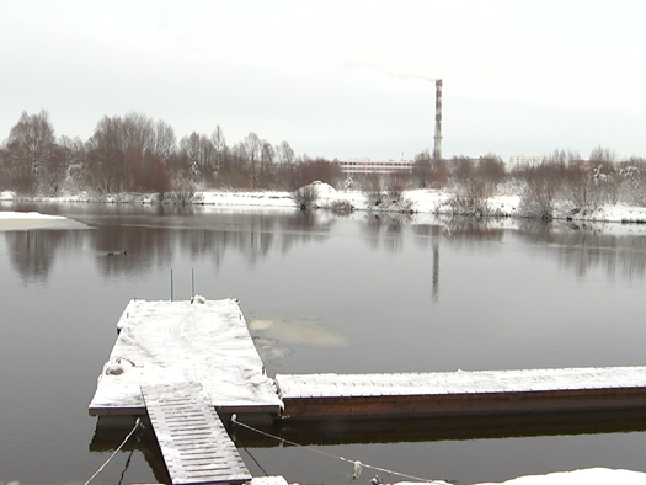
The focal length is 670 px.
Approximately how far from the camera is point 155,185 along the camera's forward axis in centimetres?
7473

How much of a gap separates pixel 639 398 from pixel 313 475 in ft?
18.0

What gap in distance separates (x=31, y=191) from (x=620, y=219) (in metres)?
63.2

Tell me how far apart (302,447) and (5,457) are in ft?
11.7

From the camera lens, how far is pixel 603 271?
2413 centimetres

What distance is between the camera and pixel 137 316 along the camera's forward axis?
13.8m

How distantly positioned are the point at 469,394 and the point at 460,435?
672mm

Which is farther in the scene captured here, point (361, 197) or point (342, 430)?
point (361, 197)

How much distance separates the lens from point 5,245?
28321mm

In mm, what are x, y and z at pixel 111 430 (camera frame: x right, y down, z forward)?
(-2766, 2454, 8853)

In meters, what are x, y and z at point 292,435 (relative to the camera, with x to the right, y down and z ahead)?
(-0.41, 2.57, 8.97)

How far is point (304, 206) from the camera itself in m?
67.8

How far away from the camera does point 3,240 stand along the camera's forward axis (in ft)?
98.7

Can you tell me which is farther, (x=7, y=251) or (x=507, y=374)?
(x=7, y=251)

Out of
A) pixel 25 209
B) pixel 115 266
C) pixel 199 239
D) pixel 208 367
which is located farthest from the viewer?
pixel 25 209

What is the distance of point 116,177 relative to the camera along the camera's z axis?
254 ft

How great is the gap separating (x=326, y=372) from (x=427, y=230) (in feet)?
99.5

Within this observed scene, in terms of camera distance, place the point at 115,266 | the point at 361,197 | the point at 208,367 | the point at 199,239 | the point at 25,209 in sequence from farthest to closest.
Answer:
the point at 361,197 → the point at 25,209 → the point at 199,239 → the point at 115,266 → the point at 208,367

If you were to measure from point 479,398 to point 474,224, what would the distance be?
37623 millimetres

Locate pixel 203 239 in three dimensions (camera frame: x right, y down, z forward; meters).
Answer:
(-5.77, -0.15, 32.62)

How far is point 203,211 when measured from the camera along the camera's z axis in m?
60.0

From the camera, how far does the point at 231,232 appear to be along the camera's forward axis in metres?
37.1

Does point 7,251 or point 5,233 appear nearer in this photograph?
point 7,251
